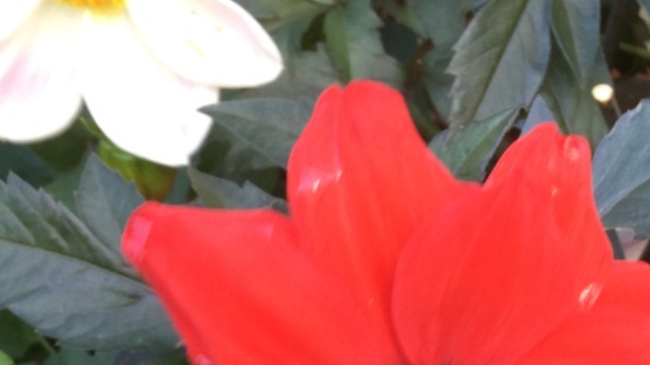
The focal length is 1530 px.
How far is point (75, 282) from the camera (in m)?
0.299
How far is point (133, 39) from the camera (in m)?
0.338
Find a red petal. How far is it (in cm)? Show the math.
Position in the image: (364, 189)
Endpoints: (361, 80), (387, 352)
Span in pixels = sqrt((387 - 361)^2 + (352 - 80)^2) = 273 px
Actual span: about 4.1 cm
Depth = focal length * actual span / span in pixels = 1530 * 4.1 / 273 = 23.0 cm
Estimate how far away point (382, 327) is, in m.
0.233
